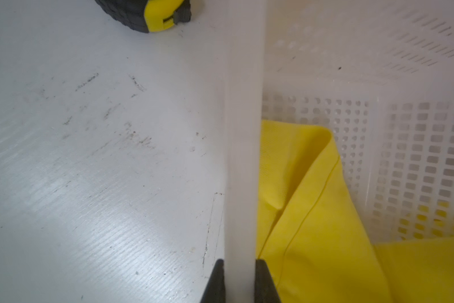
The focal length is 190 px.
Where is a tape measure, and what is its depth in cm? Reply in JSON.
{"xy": [150, 11], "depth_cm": 12.2}
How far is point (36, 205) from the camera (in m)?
0.145
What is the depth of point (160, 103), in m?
0.161
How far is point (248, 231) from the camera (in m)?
0.070
